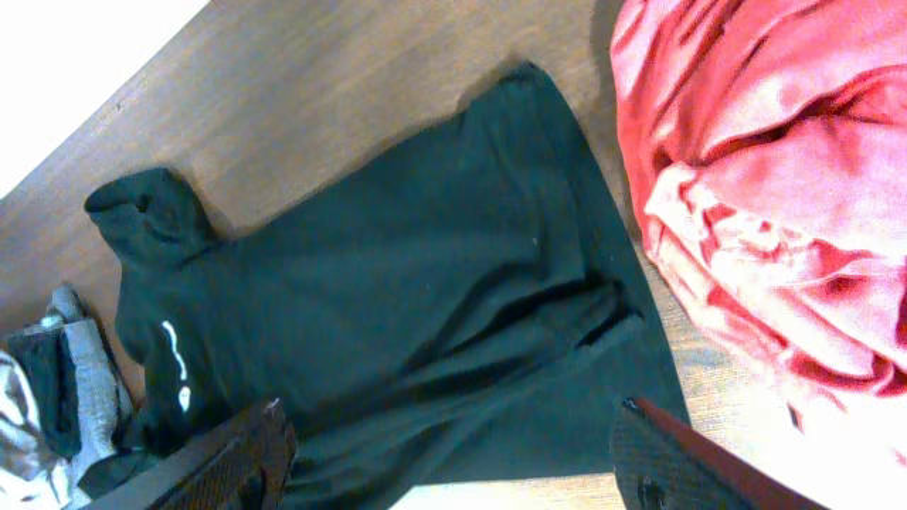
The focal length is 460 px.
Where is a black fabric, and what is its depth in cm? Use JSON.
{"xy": [38, 349], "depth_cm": 50.4}
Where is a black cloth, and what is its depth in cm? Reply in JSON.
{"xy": [430, 306], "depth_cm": 34.9}
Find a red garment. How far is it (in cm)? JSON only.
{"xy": [760, 80], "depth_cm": 19.1}
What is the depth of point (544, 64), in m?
0.297
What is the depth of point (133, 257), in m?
0.477
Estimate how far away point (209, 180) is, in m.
0.441
